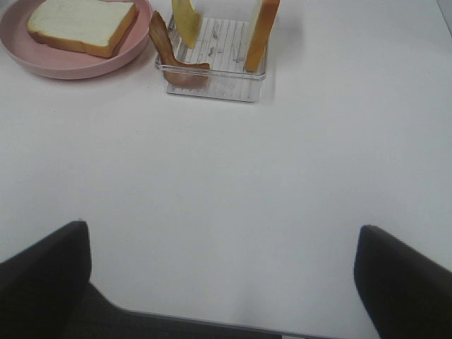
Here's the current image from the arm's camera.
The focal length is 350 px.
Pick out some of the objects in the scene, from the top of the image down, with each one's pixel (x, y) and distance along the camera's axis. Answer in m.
1. yellow cheese slice: [188, 21]; 0.503 m
2. white bread slice: [261, 24]; 0.416 m
3. white bread slice: [95, 27]; 0.479 m
4. clear plastic basket: [221, 43]; 0.512 m
5. pink plate: [41, 59]; 0.472 m

